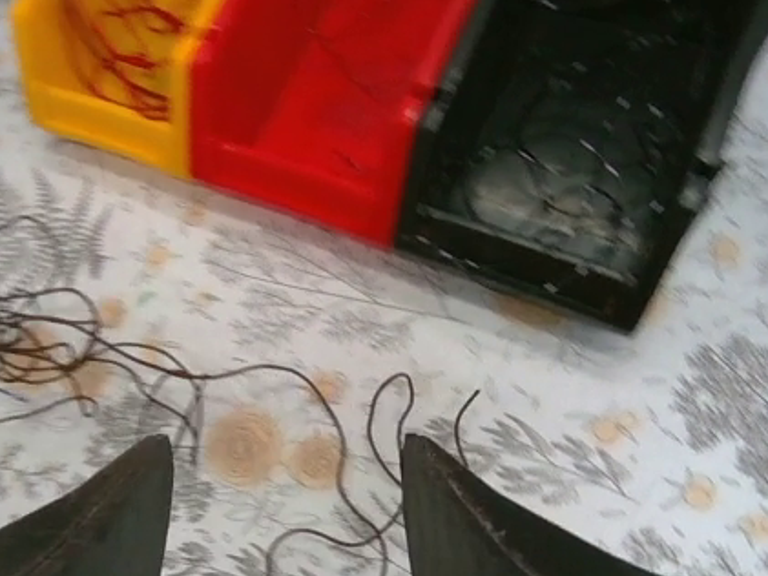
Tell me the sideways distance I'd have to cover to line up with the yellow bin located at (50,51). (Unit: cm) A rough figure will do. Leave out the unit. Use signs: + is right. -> -14
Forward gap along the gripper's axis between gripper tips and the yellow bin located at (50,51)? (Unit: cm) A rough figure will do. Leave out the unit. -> 32
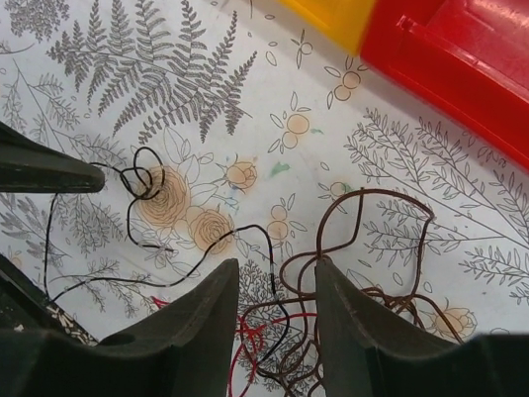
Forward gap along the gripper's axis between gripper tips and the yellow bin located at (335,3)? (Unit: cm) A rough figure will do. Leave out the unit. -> 10
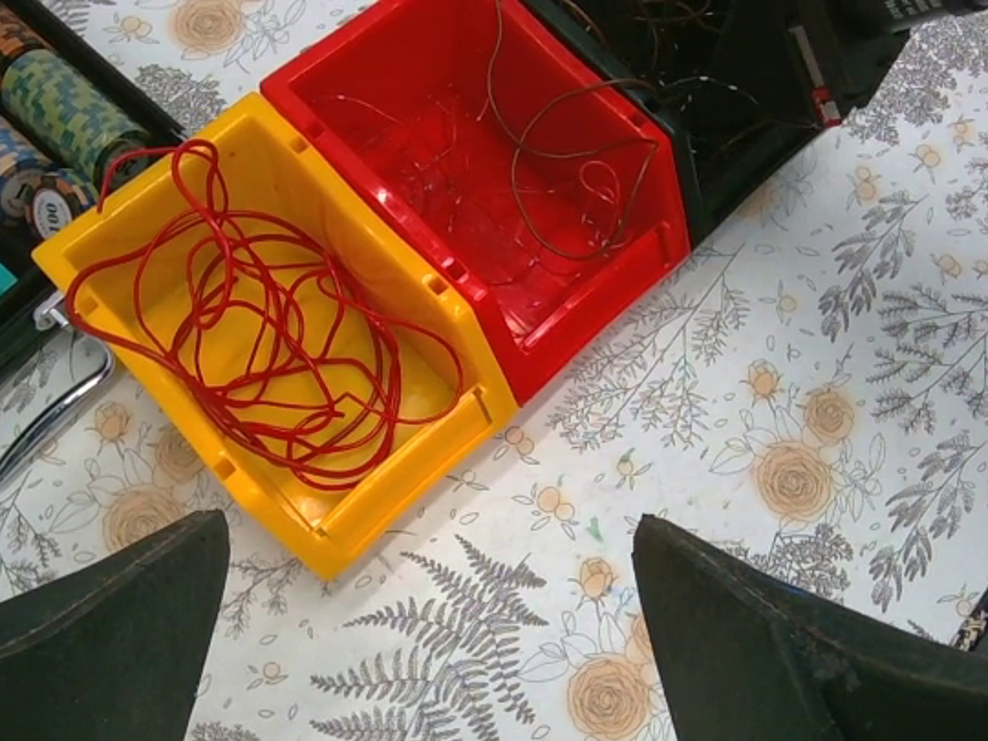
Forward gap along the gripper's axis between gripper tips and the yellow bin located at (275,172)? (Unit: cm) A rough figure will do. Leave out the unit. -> 23
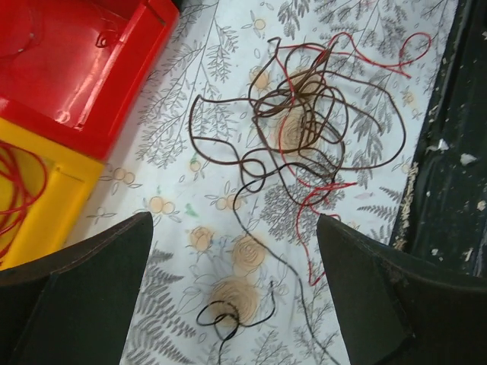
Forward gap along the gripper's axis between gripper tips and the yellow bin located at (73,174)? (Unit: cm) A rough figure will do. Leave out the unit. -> 4
